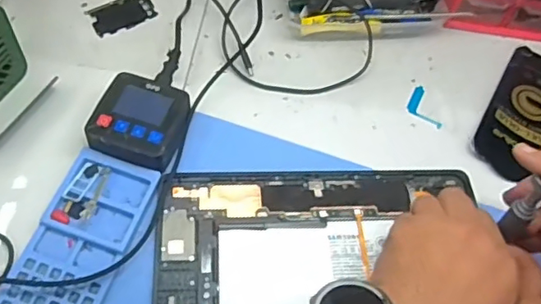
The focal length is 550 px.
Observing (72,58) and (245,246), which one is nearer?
(245,246)

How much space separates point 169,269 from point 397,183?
19.7cm

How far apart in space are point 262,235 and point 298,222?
0.100 ft

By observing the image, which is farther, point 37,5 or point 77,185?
point 37,5

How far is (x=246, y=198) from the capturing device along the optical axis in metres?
0.449

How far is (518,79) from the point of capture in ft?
1.810

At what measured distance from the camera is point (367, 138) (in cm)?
50.6

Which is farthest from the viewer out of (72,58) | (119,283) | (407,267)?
(72,58)

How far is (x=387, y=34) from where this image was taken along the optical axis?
549 mm

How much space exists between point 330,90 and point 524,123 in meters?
0.185

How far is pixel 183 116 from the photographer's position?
0.463 meters

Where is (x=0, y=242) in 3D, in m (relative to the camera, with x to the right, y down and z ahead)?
(-0.207, 0.068, 0.426)

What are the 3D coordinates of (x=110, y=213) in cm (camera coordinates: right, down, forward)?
(-12.4, 4.6, 43.2)

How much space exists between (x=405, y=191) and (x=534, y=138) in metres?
0.147

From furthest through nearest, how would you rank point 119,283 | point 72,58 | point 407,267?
point 72,58 → point 119,283 → point 407,267

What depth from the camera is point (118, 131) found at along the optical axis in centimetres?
43.8

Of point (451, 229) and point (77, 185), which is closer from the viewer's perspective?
point (451, 229)

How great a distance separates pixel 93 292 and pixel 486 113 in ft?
1.217

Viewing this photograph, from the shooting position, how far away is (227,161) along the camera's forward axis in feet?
1.517

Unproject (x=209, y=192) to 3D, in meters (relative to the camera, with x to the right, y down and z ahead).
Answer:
(-0.049, 0.031, 0.448)

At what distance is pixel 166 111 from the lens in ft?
1.477

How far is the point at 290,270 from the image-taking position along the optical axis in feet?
1.403

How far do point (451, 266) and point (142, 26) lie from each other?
14.23 inches
